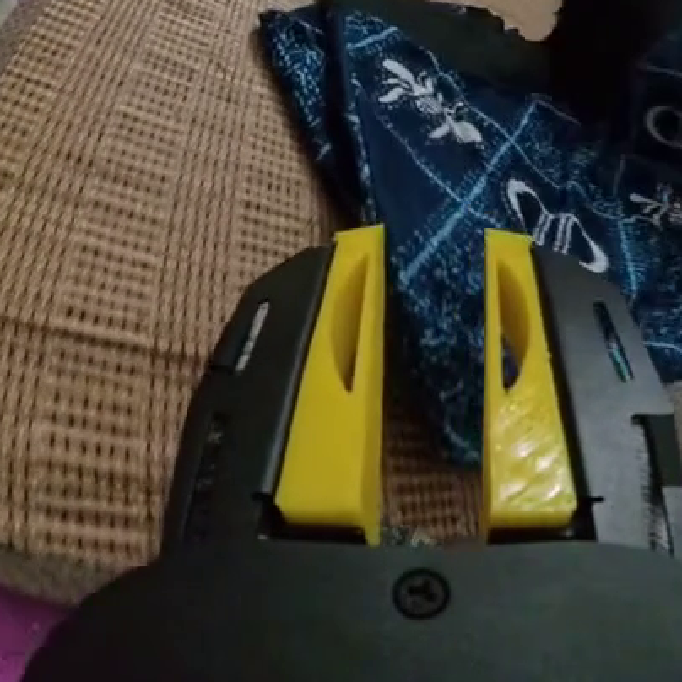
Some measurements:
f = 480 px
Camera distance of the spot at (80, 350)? Roughly 16.3 cm from the viewpoint.
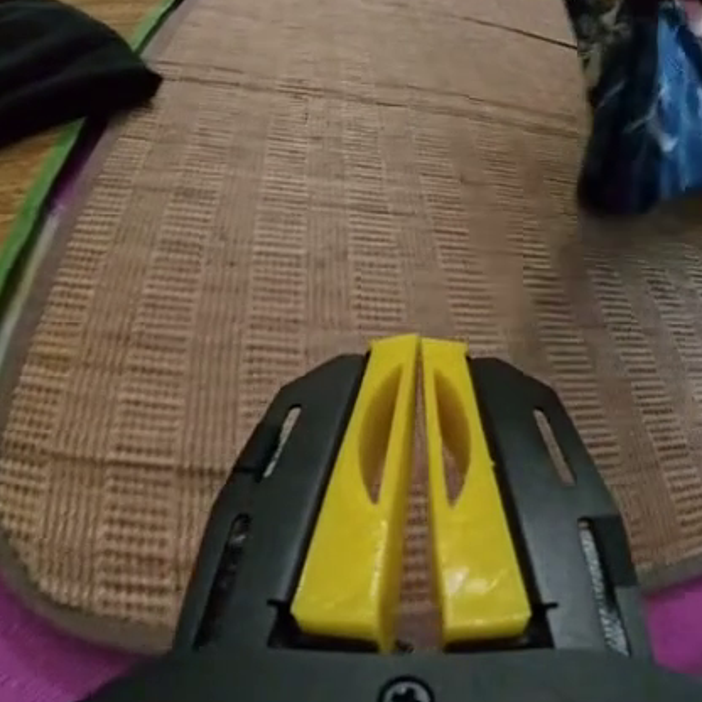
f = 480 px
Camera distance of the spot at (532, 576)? Roughly 6.4 cm from the viewpoint.
